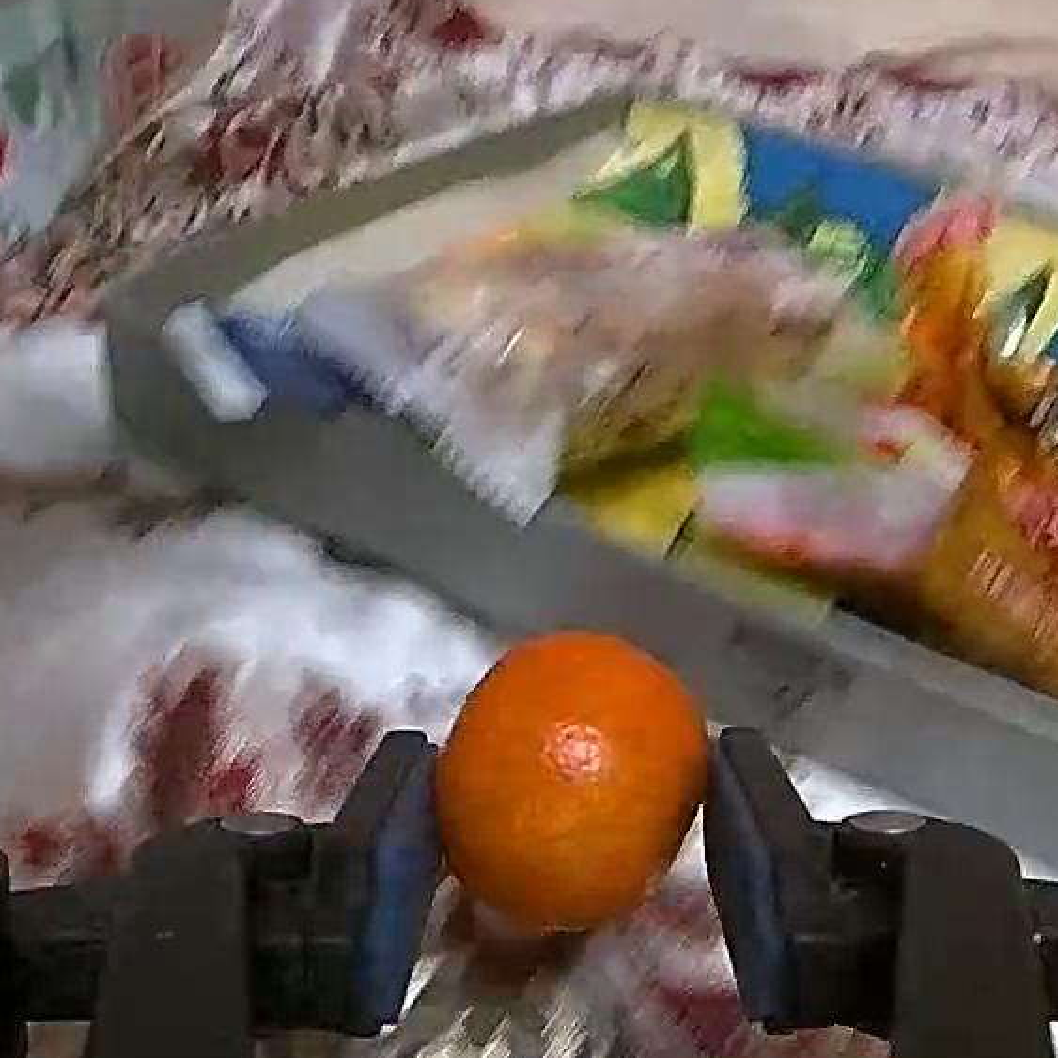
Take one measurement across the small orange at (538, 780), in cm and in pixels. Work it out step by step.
Actual size ≈ 2.5 cm
Endpoints: (449, 734), (678, 852)
Size in the image = sqrt((678 - 449)^2 + (852 - 734)^2) = 258 px
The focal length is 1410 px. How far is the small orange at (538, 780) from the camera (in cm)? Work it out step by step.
Distance = focal length * actual size / size in the image = 1410 * 2.5 / 258 = 13.7 cm
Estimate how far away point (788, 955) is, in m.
0.096
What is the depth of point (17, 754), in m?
0.215
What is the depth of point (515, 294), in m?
0.270
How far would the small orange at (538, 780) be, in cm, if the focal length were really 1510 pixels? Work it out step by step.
Distance = focal length * actual size / size in the image = 1510 * 2.5 / 258 = 14.6 cm
